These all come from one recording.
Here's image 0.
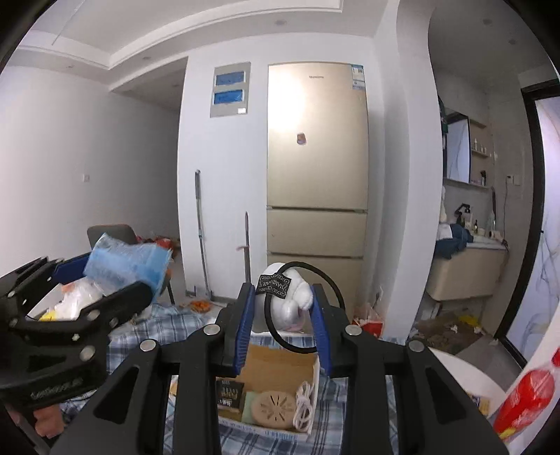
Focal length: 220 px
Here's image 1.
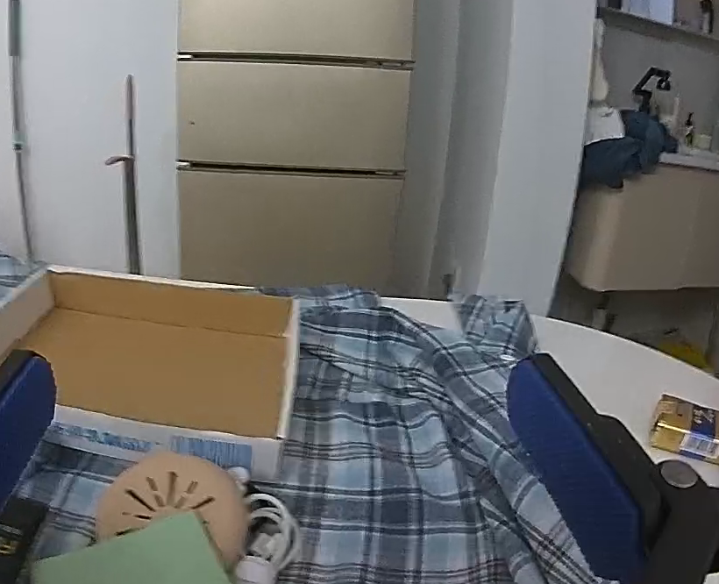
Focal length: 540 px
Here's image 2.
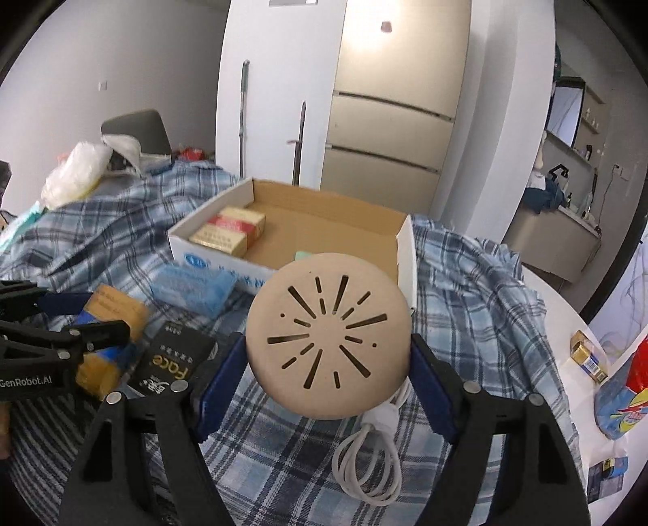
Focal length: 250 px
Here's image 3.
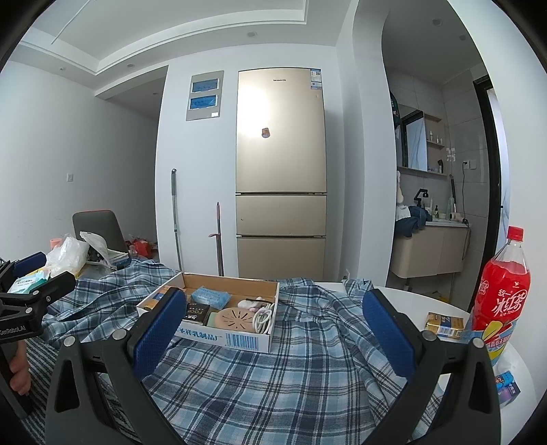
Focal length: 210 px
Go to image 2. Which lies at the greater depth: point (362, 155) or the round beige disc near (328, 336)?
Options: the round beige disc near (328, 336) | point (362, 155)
point (362, 155)
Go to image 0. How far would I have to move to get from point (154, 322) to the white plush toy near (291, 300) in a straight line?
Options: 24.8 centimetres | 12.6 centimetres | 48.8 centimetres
48.8 centimetres
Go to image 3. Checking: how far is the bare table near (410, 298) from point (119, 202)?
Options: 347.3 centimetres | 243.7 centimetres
347.3 centimetres
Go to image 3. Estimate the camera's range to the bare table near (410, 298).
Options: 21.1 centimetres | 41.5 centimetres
41.5 centimetres
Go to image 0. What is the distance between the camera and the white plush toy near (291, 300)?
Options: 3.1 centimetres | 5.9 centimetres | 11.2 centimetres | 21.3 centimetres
11.2 centimetres
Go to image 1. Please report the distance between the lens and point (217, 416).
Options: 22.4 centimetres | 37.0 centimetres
37.0 centimetres
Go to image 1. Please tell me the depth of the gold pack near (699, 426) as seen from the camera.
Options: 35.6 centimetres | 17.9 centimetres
35.6 centimetres
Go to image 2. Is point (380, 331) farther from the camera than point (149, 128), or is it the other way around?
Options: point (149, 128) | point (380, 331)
point (149, 128)
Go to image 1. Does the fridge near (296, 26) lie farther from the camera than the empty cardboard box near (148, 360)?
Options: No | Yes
Yes
